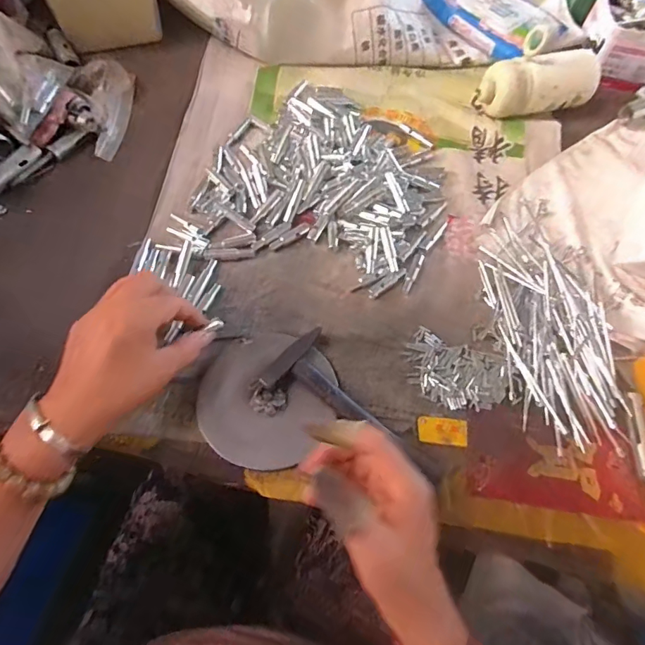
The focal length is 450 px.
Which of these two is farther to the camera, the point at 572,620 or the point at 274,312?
the point at 572,620

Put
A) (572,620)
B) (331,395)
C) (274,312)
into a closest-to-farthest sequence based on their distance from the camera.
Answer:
(331,395) < (274,312) < (572,620)

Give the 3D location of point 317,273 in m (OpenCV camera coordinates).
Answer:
(-0.006, -0.053, 0.486)

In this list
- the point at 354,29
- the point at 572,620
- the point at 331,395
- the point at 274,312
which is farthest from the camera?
the point at 572,620

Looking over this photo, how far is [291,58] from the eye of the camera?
614mm

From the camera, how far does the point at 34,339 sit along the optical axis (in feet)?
1.438

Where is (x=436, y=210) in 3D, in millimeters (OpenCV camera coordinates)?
(134, -133, 529)

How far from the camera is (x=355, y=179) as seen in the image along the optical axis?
1.654 ft

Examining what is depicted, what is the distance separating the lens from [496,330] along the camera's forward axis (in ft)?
1.515

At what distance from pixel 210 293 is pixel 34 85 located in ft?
1.050

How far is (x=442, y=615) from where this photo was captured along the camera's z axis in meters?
0.295

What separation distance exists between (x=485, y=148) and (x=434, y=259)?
19.7cm

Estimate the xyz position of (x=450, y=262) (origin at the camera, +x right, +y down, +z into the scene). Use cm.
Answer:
(14.2, -6.6, 49.9)

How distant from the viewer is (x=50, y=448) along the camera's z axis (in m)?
0.316

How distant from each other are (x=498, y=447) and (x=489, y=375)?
69 millimetres

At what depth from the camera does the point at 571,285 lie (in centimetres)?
48.4

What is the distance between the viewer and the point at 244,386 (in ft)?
1.341

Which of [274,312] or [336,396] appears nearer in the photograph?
[336,396]

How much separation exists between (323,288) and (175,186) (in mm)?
217

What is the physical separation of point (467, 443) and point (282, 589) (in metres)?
0.300

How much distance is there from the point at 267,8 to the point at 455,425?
0.549 metres

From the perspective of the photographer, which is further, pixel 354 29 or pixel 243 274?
pixel 354 29

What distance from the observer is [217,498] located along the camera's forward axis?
533 millimetres
